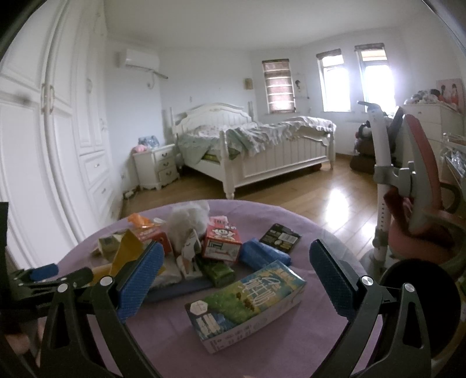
What are the coordinates, in inches, of the blue roll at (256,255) in a camera-centered frame with axes x right, y down, z forward?
(1.2, 3.3, 9.3)
